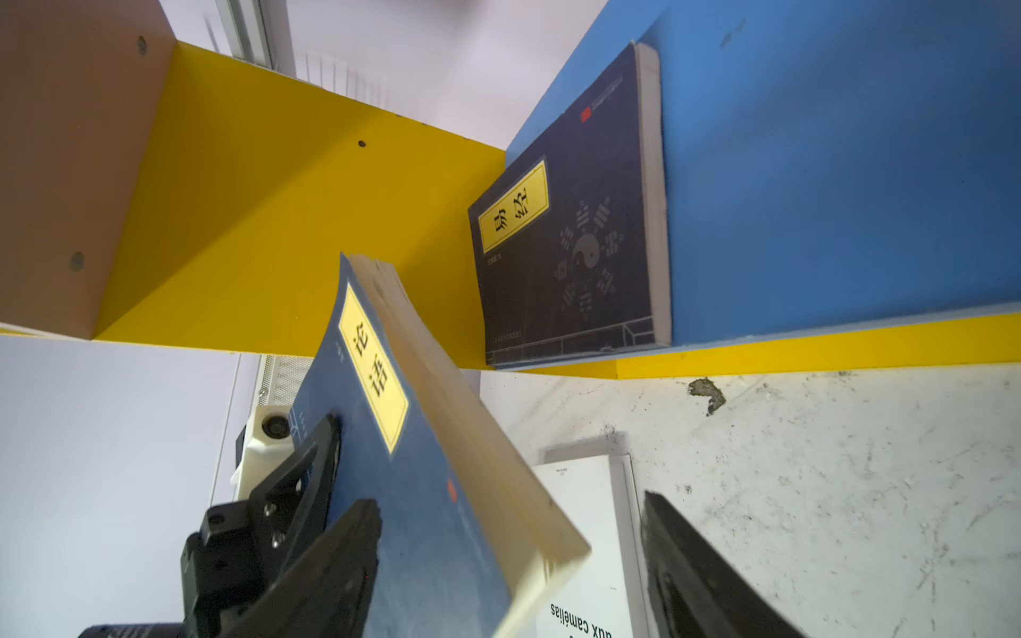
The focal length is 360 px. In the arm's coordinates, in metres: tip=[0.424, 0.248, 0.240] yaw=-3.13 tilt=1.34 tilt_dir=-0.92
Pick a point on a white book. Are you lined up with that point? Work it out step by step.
White book: pixel (597, 607)
Going straight down, the gripper lands at: (925, 496)
Error right in the image ≈ -0.239 m
Error up in the image ≈ -0.089 m
Image right, in the arm's axes = (cos(yaw), sin(yaw)) = (cos(-3.13), sin(-3.13)) = (-1.000, -0.012)
Image up, in the arm's axes = (-sin(yaw), cos(yaw)) = (0.012, -1.000)
Move = error right * image right + error up * image up = -0.239 * (-1.000, -0.012) + (-0.089) * (0.012, -1.000) = (0.238, 0.092) m
Goal = tip + move = (0.424, 0.248) + (0.238, 0.092) = (0.662, 0.340) m
Length of the move = sqrt(0.238^2 + 0.092^2) = 0.255 m
Lined up (within 0.02 m)? 0.255 >= 0.02, so no
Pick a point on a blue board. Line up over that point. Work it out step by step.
Blue board: pixel (842, 116)
Going straight down, the gripper lands at: (925, 496)
Error right in the image ≈ 0.071 m (as if seen from straight overhead; perspective puts the point's pixel left of the landing spot)
Error up in the image ≈ 0.093 m
Image right, in the arm's axes = (cos(yaw), sin(yaw)) = (cos(-3.13), sin(-3.13)) = (-1.000, -0.012)
Image up, in the arm's axes = (-sin(yaw), cos(yaw)) = (0.012, -1.000)
Move = error right * image right + error up * image up = 0.071 * (-1.000, -0.012) + 0.093 * (0.012, -1.000) = (-0.070, -0.094) m
Goal = tip + move = (0.424, 0.248) + (-0.070, -0.094) = (0.354, 0.154) m
Length of the move = sqrt((-0.070)^2 + (-0.094)^2) = 0.117 m
Lined up to begin with (within 0.02 m)? 0.117 >= 0.02, so no
